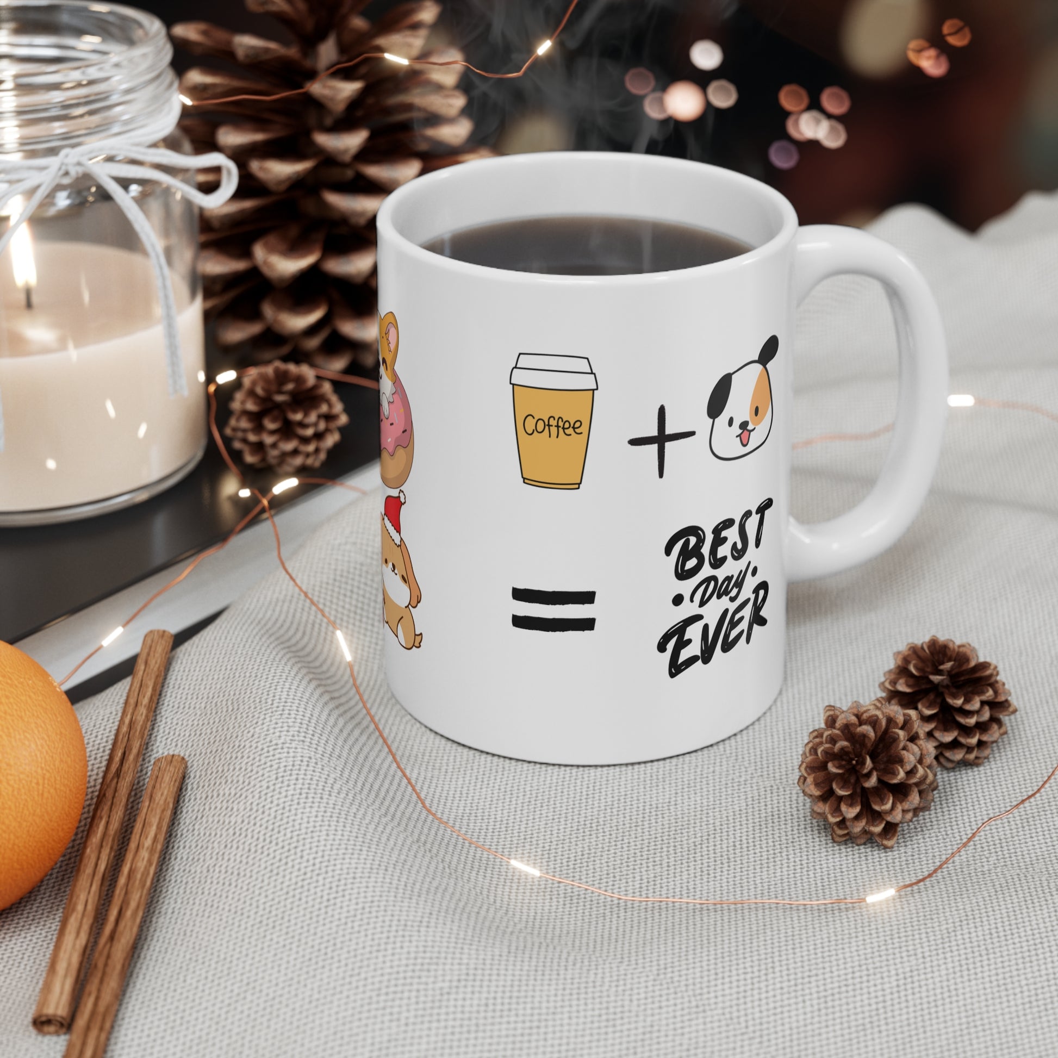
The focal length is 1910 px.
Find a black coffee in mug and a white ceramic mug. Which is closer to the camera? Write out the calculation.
Black coffee in mug: pixel (586, 244), depth ≈ 39.2 cm
White ceramic mug: pixel (585, 478), depth ≈ 35.0 cm
Comparison: 35.0 < 39.2
Closer to the camera: white ceramic mug
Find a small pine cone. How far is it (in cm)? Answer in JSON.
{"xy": [867, 771], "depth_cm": 35.8}
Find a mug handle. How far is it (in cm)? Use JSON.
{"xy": [910, 402], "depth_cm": 39.3}
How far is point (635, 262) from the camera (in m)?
0.390
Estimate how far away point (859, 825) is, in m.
0.356
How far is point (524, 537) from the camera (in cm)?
35.6
